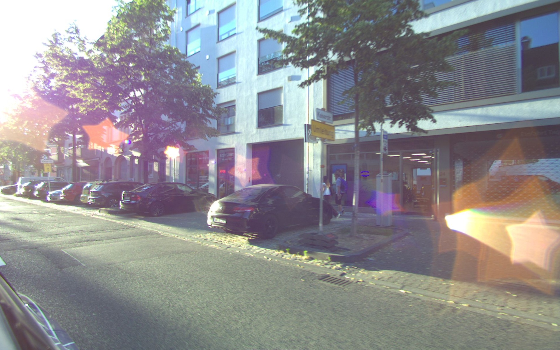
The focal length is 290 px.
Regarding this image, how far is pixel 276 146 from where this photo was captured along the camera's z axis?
16.2 metres

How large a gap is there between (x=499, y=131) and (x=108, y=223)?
46.4ft

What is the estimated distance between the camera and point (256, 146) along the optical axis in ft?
56.6

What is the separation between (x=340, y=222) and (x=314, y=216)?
152 cm

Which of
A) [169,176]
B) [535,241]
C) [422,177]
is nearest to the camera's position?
[535,241]

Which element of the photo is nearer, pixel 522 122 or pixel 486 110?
pixel 522 122

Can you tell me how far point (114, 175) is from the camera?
30.0m

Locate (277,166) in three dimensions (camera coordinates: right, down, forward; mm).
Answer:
(105, -389, 16123)

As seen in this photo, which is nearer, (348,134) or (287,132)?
(348,134)

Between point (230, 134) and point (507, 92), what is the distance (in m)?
13.4

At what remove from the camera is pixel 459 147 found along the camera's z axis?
10.8 m

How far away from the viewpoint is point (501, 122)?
9214 mm

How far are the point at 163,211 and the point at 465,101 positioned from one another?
39.5ft

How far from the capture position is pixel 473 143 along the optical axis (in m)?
12.4

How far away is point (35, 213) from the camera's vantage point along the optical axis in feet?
46.9

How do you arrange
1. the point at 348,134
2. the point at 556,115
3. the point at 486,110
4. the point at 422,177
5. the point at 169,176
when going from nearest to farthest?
the point at 556,115
the point at 486,110
the point at 348,134
the point at 169,176
the point at 422,177

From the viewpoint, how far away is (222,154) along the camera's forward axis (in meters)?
18.9

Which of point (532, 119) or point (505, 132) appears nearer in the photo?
point (532, 119)

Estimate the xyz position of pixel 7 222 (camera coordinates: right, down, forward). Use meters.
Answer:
(-9.85, 1.72, 10.69)

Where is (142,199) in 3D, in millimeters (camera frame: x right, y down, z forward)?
(-5388, 1008, 11769)

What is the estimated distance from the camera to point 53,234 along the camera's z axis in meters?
8.10

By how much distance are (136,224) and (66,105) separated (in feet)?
51.0

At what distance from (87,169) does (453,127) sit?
3791 cm
